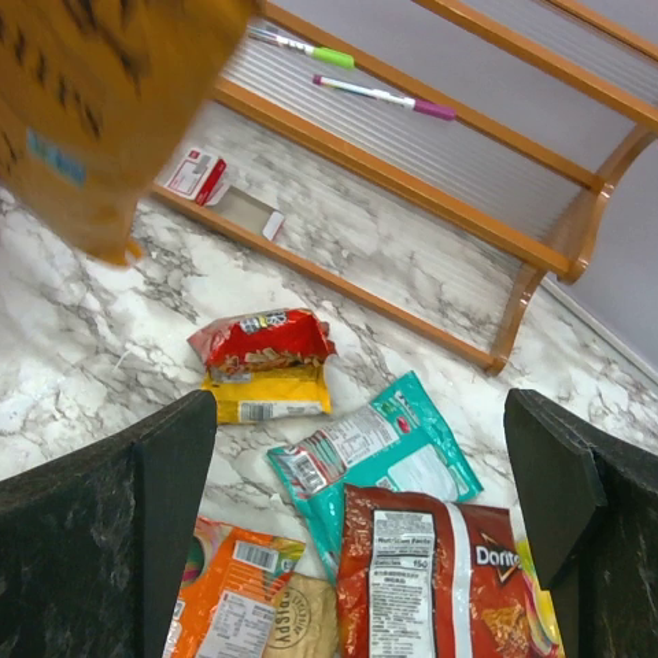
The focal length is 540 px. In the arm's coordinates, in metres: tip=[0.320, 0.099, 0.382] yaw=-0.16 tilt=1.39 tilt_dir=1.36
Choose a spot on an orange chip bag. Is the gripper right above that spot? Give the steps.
Orange chip bag: pixel (237, 569)
Spot straight below the gripper: (264, 552)
Error right in the image ~ -0.019 m
Error up in the image ~ -0.014 m
Image right, in the arm's axes = (cos(yaw), sin(yaw)) = (cos(-0.16), sin(-0.16)) = (0.987, -0.159)
Image up, in the arm's axes = (-sin(yaw), cos(yaw)) = (0.159, 0.987)
Move = error right * image right + error up * image up = -0.019 * (0.987, -0.159) + (-0.014) * (0.159, 0.987) = (-0.021, -0.011) m
New position = tip + move = (0.320, 0.099) + (-0.021, -0.011) = (0.299, 0.088) m
Length of the move = sqrt((-0.021)**2 + (-0.011)**2) = 0.024 m
Lined up (within 0.02 m)? 0.024 >= 0.02, so no
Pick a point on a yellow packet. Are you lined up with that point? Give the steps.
Yellow packet: pixel (292, 391)
Spot straight below the gripper: (264, 552)
Error right in the image ~ 0.014 m
Error up in the image ~ 0.139 m
Image right, in the arm's axes = (cos(yaw), sin(yaw)) = (cos(-0.16), sin(-0.16)) = (0.987, -0.159)
Image up, in the arm's axes = (-sin(yaw), cos(yaw)) = (0.159, 0.987)
Move = error right * image right + error up * image up = 0.014 * (0.987, -0.159) + 0.139 * (0.159, 0.987) = (0.036, 0.135) m
New position = tip + move = (0.320, 0.099) + (0.036, 0.135) = (0.356, 0.234) m
Length of the move = sqrt(0.036**2 + 0.135**2) = 0.140 m
Lined up (within 0.02 m)? 0.140 >= 0.02, so no
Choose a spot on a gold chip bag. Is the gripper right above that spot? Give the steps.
Gold chip bag: pixel (305, 627)
Spot straight below the gripper: (264, 552)
Error right in the image ~ 0.040 m
Error up in the image ~ -0.054 m
Image right, in the arm's axes = (cos(yaw), sin(yaw)) = (cos(-0.16), sin(-0.16)) = (0.987, -0.159)
Image up, in the arm's axes = (-sin(yaw), cos(yaw)) = (0.159, 0.987)
Move = error right * image right + error up * image up = 0.040 * (0.987, -0.159) + (-0.054) * (0.159, 0.987) = (0.031, -0.060) m
New position = tip + move = (0.320, 0.099) + (0.031, -0.060) = (0.351, 0.039) m
Length of the move = sqrt(0.031**2 + (-0.060)**2) = 0.068 m
Lined up (within 0.02 m)? 0.068 >= 0.02, so no
